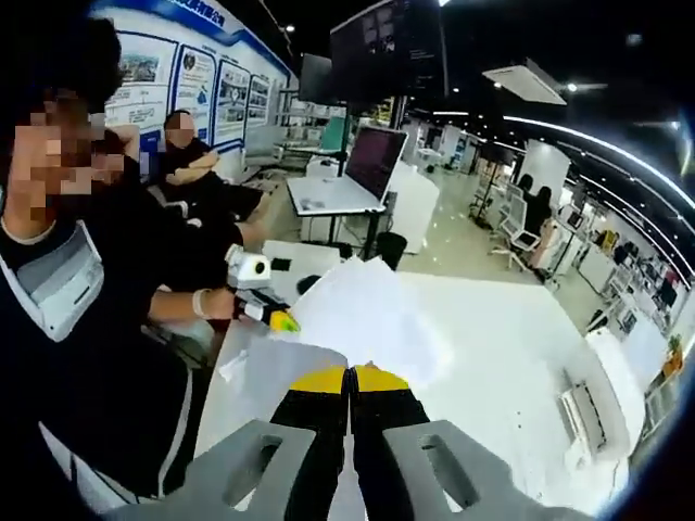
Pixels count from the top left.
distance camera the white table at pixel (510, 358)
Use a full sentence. The z-distance from the camera to the white table at pixel (510, 358) is 436 mm.
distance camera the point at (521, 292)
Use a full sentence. The z-distance from the camera to the point at (521, 292) is 699 mm.
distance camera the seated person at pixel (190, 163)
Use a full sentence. The z-distance from the camera to the seated person at pixel (190, 163) is 1125 mm.
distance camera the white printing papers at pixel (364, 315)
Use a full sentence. The z-distance from the camera to the white printing papers at pixel (364, 315) is 323 mm.
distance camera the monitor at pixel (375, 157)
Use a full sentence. The z-distance from the camera to the monitor at pixel (375, 157) is 702 mm.
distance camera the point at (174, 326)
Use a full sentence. The z-distance from the camera to the point at (174, 326) is 449 mm.
